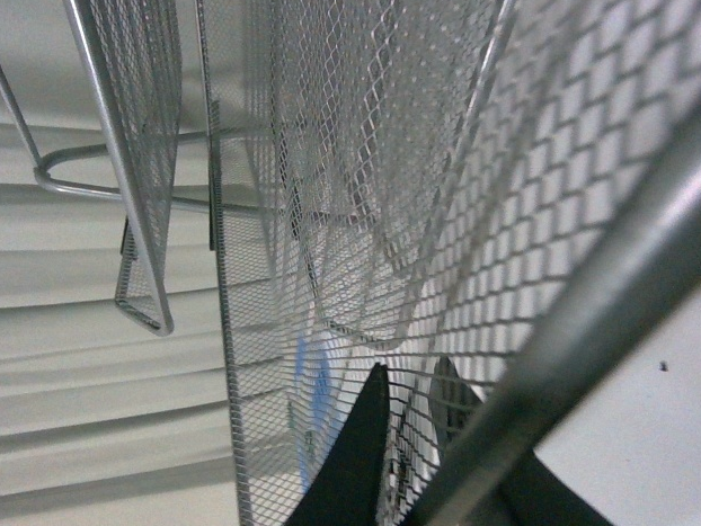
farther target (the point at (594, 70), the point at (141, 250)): The point at (141, 250)
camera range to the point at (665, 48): 5.1in
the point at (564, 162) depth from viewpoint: 6.1in
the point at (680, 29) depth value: 5.0in
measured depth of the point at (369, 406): 3.4in
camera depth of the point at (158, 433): 34.4in
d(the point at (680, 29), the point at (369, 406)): 5.3in
